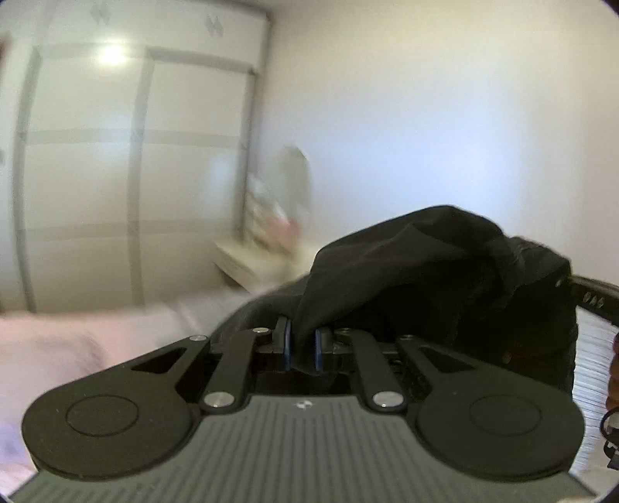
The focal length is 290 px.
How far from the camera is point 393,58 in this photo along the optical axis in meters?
1.050

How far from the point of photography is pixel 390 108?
3.613 ft

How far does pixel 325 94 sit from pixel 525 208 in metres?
1.131

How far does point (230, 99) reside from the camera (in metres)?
1.837

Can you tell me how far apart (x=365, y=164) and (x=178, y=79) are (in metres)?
1.395

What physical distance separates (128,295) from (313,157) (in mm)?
1471

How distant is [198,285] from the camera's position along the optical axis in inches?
78.10

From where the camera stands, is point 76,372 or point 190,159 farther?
point 190,159

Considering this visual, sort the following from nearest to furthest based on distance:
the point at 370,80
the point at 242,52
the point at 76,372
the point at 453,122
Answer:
1. the point at 76,372
2. the point at 453,122
3. the point at 370,80
4. the point at 242,52

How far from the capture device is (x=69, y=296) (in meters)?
1.382

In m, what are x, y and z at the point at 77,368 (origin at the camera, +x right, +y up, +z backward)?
(-0.597, -0.307, -0.534)

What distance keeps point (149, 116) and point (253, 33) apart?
1054 millimetres

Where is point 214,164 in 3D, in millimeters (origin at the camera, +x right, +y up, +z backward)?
(-636, 600, -1891)

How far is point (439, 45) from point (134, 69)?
1742 millimetres

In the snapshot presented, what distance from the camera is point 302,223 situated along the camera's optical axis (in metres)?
1.573

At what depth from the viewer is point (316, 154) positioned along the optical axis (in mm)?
1475

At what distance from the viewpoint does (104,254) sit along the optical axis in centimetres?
152.3

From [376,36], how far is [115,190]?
1719 millimetres

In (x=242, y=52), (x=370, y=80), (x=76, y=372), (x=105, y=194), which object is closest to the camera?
(x=76, y=372)

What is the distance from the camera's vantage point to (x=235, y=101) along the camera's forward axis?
186.5 centimetres

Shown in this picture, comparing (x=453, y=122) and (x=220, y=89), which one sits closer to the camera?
(x=453, y=122)

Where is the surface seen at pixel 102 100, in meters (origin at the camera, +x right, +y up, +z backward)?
(-1.261, 0.931, -1.280)

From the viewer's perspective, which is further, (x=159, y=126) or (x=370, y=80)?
(x=159, y=126)
